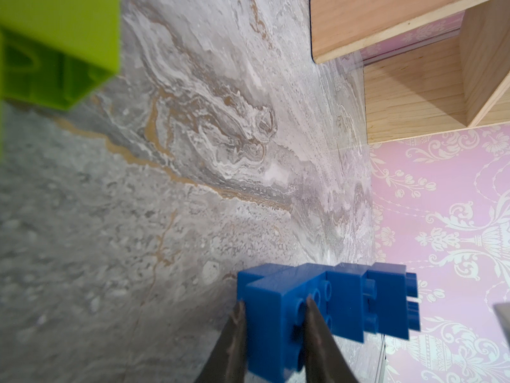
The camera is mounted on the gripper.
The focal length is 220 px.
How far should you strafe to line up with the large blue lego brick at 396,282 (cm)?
Right by 6.6 cm

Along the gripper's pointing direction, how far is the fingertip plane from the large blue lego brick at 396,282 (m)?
0.021 m

